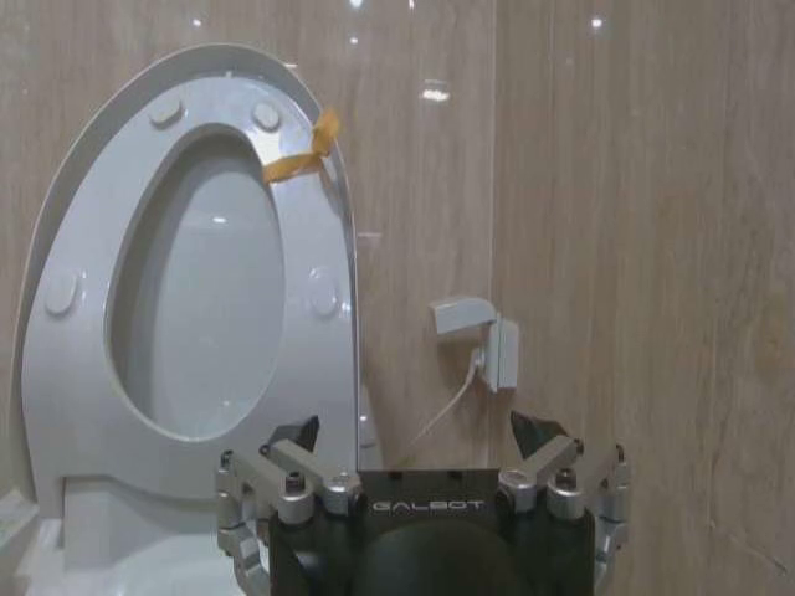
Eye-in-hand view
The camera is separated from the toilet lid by 0.52 m.
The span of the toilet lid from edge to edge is 0.35 m.
